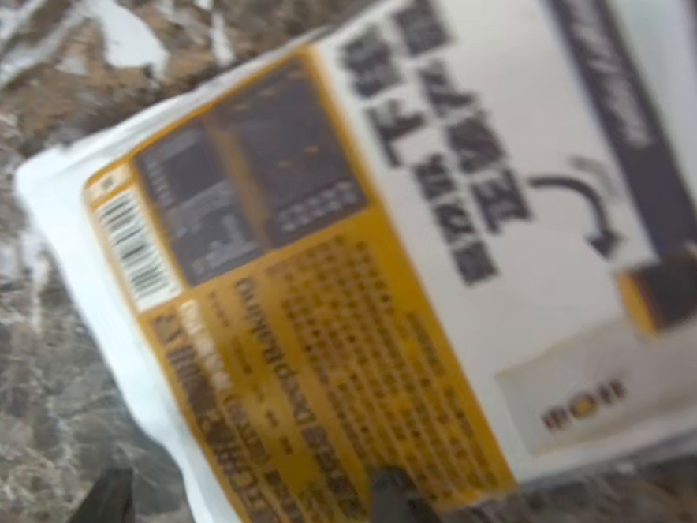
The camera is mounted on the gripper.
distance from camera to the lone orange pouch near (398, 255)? About 4.1 in
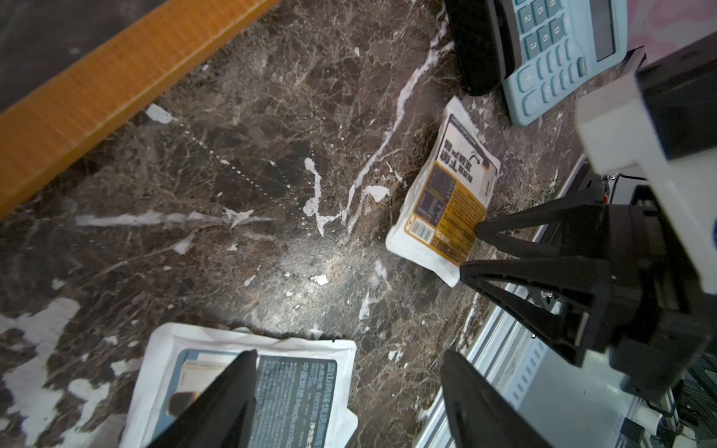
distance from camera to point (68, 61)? About 4.1 in
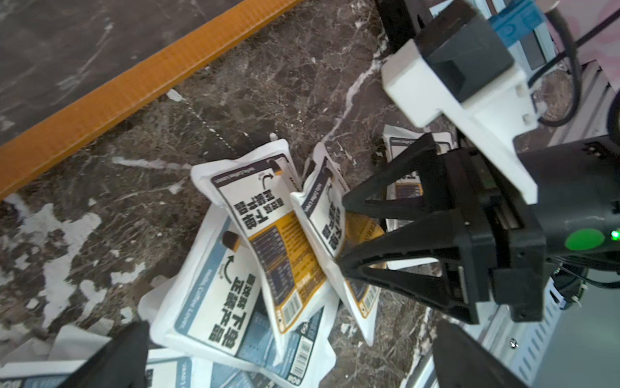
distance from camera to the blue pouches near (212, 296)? About 6.4 in
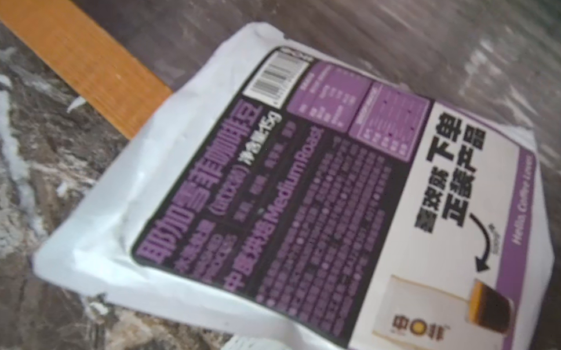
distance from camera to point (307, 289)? About 3.7 in
